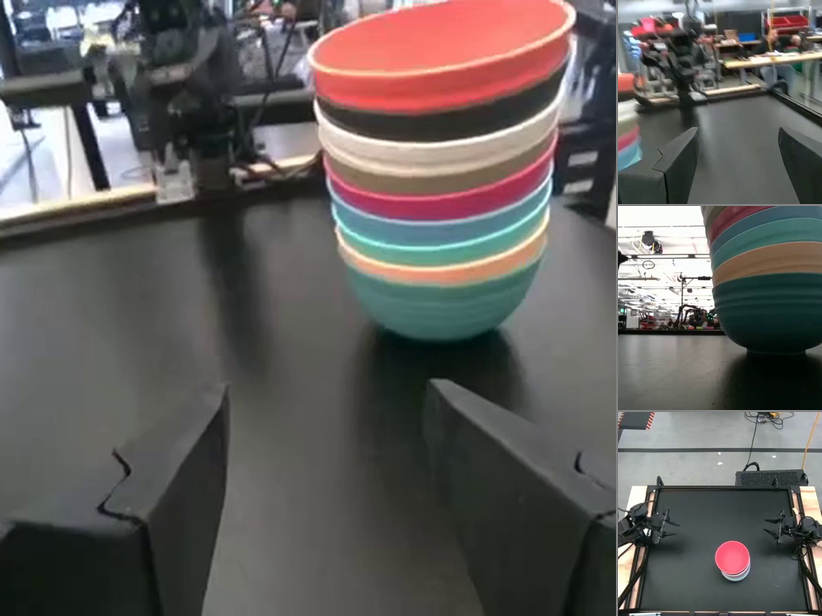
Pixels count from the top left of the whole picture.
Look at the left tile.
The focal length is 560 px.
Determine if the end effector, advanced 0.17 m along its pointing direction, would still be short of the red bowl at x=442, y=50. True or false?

true

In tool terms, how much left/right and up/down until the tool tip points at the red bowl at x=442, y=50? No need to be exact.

0.10 m right and 0.10 m up, then it's aligned.

